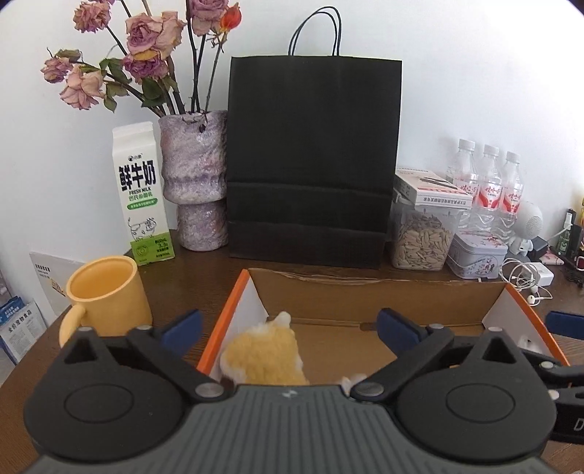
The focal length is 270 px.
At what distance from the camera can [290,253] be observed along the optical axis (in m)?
0.443

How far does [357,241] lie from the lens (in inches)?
16.42

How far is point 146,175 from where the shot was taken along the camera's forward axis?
36.8 cm

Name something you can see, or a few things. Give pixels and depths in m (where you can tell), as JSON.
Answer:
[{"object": "cardboard box", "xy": [365, 291], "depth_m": 0.284}, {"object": "yellow plush toy", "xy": [265, 356]}]

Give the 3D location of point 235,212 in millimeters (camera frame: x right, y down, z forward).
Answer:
(-88, -50, 428)

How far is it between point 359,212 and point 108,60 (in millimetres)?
487

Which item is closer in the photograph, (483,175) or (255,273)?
(255,273)

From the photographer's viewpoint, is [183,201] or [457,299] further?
[183,201]

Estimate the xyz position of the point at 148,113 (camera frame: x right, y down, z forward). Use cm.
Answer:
(-30.1, -27.5, 47.3)

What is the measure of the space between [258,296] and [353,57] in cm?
34.2

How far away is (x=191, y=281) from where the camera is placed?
0.387 metres

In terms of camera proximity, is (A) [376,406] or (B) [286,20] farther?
(B) [286,20]

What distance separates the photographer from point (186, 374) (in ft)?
0.210

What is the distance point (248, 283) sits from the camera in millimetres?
280

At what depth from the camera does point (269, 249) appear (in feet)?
1.458

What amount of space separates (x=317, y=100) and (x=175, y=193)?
26.1cm

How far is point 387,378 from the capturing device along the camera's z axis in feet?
0.208

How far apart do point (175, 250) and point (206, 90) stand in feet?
0.996
